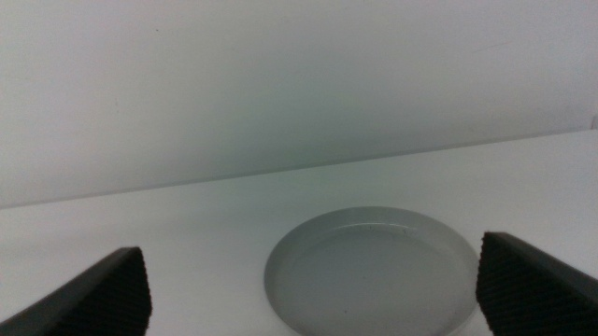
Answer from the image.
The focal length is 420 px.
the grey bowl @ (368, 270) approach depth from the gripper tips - 24.5 cm
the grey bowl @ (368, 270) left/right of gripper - right
